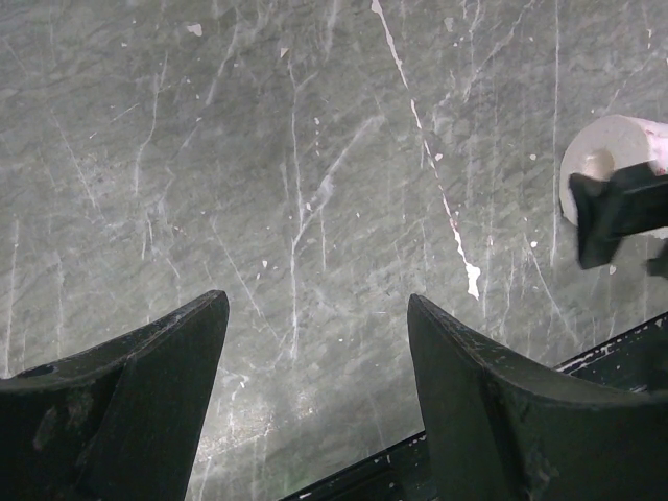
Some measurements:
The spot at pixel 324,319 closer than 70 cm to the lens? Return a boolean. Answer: True
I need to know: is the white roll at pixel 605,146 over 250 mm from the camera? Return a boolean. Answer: True
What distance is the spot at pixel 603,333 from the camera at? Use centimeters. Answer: Around 45.6 cm.
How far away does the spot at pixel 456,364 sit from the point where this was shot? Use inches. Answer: Looks like 3.4 in.
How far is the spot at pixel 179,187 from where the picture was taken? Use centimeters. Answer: Looks like 36.3 cm.
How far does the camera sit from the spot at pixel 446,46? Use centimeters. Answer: Roughly 42.2 cm from the viewpoint.
